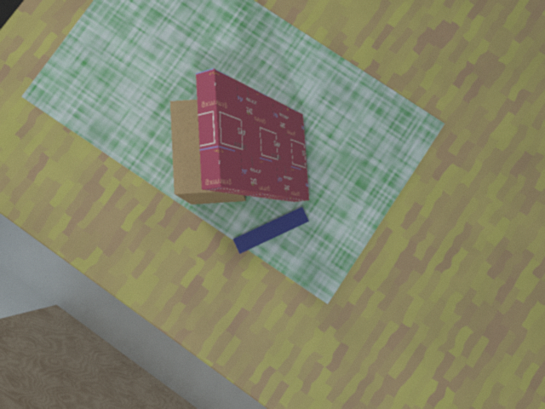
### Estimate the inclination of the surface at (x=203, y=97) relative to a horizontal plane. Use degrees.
29

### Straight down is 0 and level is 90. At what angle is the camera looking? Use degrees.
6

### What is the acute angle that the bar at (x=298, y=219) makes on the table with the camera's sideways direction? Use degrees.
25

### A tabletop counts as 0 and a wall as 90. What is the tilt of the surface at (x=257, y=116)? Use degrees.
61

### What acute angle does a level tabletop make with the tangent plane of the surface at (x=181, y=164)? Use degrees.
0

